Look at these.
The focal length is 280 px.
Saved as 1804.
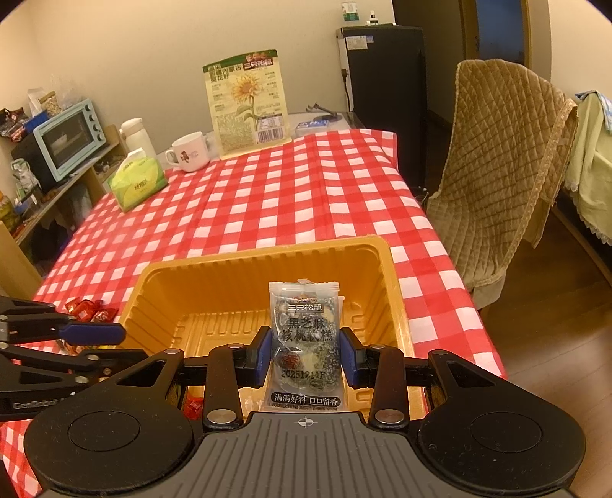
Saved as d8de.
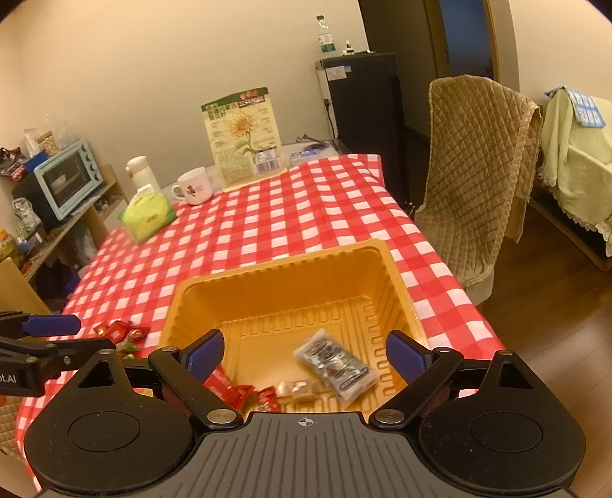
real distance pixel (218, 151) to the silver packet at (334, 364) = 669 mm
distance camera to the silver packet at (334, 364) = 276 mm
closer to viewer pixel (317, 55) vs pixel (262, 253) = pixel (262, 253)
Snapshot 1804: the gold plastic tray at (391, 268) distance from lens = 239 mm
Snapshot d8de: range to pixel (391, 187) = 1204 mm
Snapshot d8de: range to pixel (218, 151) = 728 mm
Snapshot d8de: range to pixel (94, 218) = 1143 mm
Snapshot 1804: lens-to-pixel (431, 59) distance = 2316 mm
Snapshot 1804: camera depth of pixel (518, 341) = 933 mm
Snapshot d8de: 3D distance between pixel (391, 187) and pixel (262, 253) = 904 mm
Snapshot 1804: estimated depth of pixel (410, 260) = 333 mm
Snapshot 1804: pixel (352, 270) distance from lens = 281 mm
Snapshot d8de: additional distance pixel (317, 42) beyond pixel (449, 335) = 764 mm
